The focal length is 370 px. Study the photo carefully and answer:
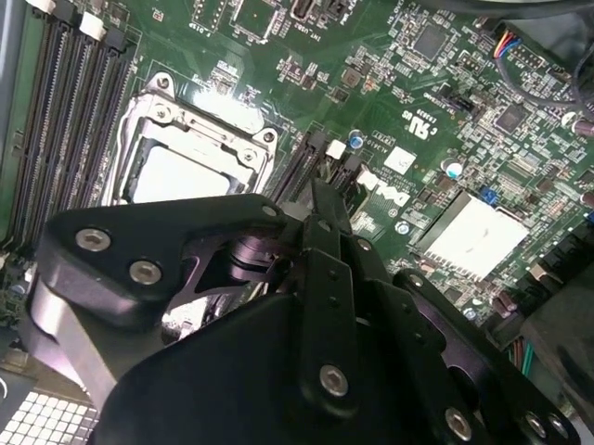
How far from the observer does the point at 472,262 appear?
21.7cm

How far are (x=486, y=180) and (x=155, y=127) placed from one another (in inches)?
6.92

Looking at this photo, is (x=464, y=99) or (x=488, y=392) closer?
(x=488, y=392)

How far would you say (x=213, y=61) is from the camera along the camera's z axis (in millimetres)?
169

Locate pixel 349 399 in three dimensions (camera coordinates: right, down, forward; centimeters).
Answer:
(0.9, 3.1, 6.3)

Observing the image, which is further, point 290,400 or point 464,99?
point 464,99

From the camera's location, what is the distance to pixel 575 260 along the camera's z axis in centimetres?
21.3

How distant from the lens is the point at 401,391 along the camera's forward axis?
2.96 inches

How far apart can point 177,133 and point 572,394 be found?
0.24 meters

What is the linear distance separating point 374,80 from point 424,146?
0.04 meters

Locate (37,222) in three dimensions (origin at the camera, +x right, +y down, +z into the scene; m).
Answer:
(-0.149, 0.002, 0.211)

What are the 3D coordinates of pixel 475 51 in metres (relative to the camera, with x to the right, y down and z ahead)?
(0.083, -0.078, 0.168)

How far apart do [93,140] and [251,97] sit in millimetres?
84

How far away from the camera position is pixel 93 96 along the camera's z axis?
0.17 metres

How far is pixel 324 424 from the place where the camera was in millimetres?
62

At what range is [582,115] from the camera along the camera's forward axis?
0.598 feet

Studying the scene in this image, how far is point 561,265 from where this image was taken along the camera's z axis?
0.22m

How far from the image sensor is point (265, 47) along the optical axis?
0.546 feet

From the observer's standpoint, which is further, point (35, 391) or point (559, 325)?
point (35, 391)

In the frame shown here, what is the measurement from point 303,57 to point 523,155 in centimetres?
12.7

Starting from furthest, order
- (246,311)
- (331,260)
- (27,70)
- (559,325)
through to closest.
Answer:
(559,325), (27,70), (331,260), (246,311)

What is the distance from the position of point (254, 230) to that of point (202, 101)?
9.5 cm

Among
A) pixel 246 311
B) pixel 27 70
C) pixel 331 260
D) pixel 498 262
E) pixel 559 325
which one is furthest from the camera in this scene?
pixel 498 262
